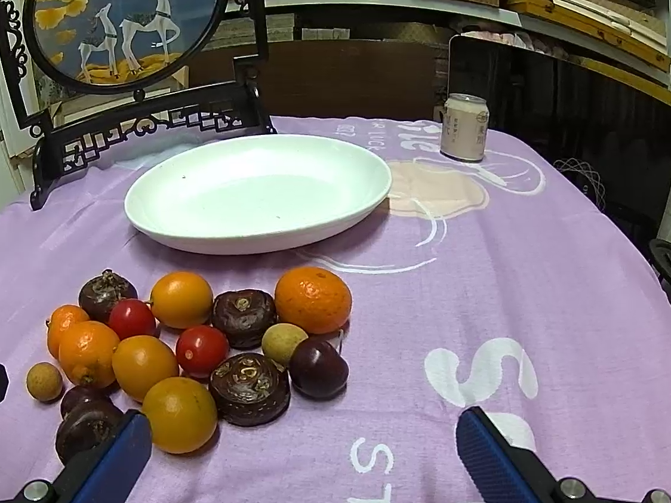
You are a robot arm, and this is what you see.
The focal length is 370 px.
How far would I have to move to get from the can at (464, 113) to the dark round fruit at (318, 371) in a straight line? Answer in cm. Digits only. 42.1
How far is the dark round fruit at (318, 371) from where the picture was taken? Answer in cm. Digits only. 17.9
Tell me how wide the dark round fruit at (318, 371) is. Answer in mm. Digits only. 28
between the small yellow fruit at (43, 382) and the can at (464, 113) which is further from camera can
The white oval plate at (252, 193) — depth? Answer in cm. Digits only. 36.8
